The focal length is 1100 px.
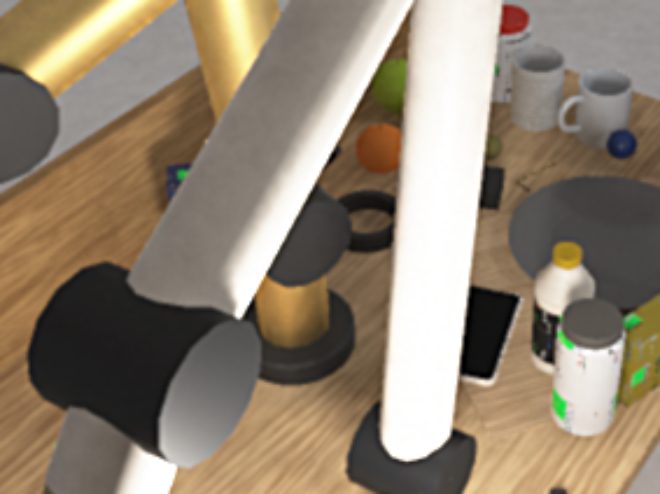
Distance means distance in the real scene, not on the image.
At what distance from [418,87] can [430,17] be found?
0.05 meters

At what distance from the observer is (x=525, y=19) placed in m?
1.57

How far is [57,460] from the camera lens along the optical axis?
55.9cm

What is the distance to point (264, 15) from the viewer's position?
976 mm

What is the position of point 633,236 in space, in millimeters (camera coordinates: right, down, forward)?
(389, -13, 1392)

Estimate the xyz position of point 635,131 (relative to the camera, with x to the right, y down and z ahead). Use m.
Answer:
(0.444, -0.167, 1.572)

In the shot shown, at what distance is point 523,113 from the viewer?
5.176 ft

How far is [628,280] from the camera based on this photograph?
1332 millimetres

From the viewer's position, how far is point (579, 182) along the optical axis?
146.6 centimetres

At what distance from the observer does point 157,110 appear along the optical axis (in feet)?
4.42

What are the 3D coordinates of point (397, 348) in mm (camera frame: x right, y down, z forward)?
(53, 79, 864)

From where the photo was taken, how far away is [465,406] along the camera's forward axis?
1213 mm

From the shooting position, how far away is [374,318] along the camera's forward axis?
4.353 ft
